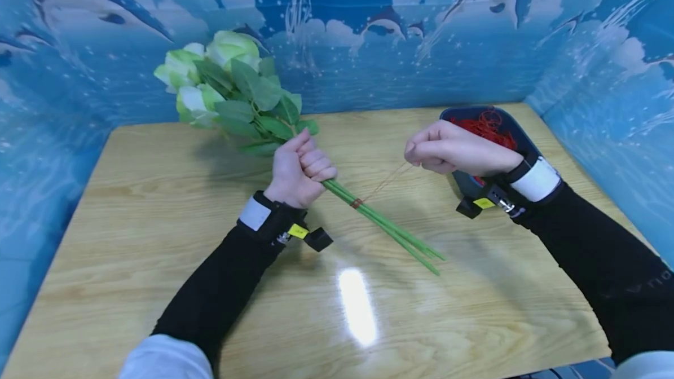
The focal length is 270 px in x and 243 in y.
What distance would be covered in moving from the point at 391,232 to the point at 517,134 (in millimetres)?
427

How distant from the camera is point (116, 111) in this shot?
0.56m

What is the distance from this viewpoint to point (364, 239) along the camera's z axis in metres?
0.45

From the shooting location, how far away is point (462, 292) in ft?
1.35

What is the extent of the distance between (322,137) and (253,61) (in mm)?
255

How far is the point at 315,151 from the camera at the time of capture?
13.86 inches

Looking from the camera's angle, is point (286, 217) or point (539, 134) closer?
point (286, 217)

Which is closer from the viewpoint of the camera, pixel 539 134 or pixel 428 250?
pixel 428 250

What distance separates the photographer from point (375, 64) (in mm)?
514

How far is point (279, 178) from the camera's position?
0.33 metres

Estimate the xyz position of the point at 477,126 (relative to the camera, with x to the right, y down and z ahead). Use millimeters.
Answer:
(304, -152, 571)

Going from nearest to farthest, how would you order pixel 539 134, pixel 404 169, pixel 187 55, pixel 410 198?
pixel 187 55
pixel 410 198
pixel 404 169
pixel 539 134

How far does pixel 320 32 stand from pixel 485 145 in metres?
0.34

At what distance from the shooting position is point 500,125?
581 mm

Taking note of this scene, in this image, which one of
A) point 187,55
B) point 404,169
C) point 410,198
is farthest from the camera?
point 404,169

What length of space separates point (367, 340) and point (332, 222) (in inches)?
7.97

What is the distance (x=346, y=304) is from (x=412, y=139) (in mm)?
276

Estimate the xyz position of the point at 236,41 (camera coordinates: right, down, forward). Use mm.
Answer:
(-136, -221, 367)

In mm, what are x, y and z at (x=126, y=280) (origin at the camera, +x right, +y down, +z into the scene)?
(-314, 151, 409)

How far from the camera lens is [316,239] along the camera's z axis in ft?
1.08

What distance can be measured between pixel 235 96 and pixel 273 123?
0.07 metres

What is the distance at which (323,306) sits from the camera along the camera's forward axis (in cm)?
39.4
